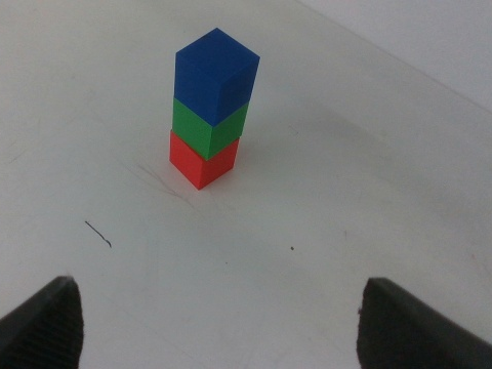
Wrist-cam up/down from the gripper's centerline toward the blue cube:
up
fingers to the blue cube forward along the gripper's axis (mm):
280
